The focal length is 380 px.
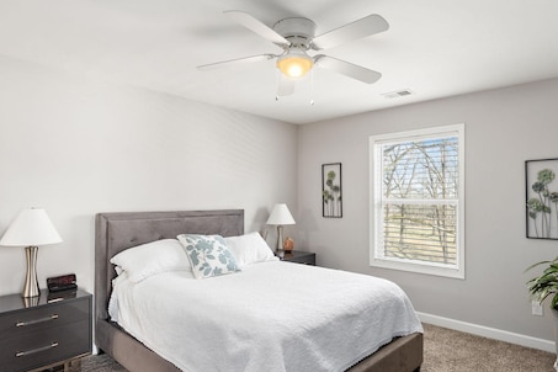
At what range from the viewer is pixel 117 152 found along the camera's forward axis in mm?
3469

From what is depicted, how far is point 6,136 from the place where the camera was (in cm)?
288

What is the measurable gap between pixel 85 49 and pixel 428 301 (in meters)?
3.88

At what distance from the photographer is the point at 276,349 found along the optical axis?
1.81 meters

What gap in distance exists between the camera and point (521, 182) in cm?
333

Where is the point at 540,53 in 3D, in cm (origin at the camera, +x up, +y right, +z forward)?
(95, 187, 265)

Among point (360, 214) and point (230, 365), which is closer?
point (230, 365)

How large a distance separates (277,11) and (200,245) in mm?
1997

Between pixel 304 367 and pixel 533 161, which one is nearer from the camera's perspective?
pixel 304 367

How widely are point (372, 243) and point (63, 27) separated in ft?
11.6

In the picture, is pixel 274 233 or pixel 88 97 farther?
pixel 274 233

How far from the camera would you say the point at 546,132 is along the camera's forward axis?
320cm

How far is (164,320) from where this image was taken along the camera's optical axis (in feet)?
8.04

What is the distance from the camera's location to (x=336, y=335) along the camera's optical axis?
2140 mm

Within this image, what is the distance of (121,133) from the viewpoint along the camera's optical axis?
3.50m

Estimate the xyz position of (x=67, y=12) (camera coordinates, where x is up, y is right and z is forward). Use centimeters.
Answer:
(98, -120, 222)

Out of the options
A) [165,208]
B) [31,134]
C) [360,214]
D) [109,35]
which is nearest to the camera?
[109,35]

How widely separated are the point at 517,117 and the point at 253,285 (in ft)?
9.15

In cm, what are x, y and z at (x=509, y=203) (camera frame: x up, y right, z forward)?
(-17, 214, 341)

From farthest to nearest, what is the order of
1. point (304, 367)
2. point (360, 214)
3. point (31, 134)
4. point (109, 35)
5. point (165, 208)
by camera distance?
1. point (360, 214)
2. point (165, 208)
3. point (31, 134)
4. point (109, 35)
5. point (304, 367)

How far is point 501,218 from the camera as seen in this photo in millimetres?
3450

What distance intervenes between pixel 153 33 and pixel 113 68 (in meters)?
0.82

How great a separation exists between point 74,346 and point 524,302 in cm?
373
